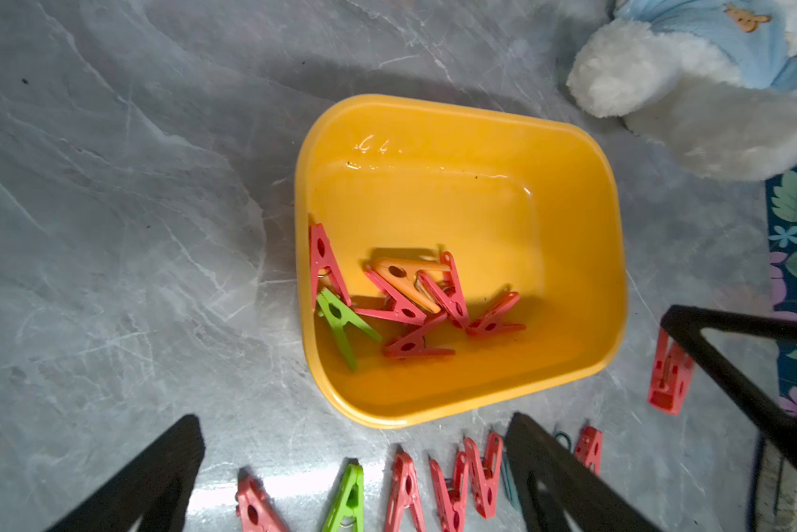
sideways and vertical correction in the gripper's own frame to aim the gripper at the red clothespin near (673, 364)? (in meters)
Aligning the claw with the red clothespin near (673, 364) in the gripper frame takes 0.162 m right and 0.034 m down.
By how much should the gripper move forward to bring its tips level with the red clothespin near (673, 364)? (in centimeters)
The forward distance from the fingertips along the gripper's axis to the red clothespin near (673, 364) is 5.8 cm.
